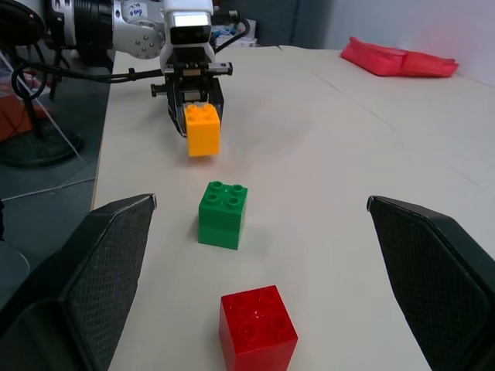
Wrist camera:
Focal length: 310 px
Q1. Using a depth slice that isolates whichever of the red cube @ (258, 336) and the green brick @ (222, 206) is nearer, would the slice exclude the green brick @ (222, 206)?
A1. yes

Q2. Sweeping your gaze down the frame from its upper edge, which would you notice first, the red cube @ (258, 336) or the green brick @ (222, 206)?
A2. the green brick

